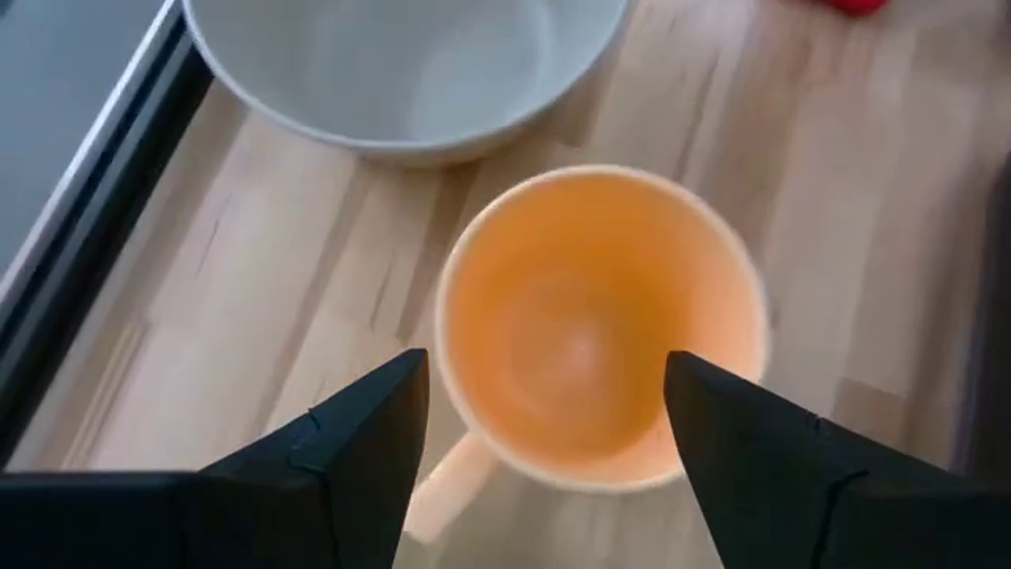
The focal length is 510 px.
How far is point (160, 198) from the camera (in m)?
0.238
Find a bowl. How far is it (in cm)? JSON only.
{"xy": [408, 79], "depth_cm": 25.3}
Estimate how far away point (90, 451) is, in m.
0.213
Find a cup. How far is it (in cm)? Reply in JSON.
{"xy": [545, 388], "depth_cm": 21.0}
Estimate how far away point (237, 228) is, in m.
0.235
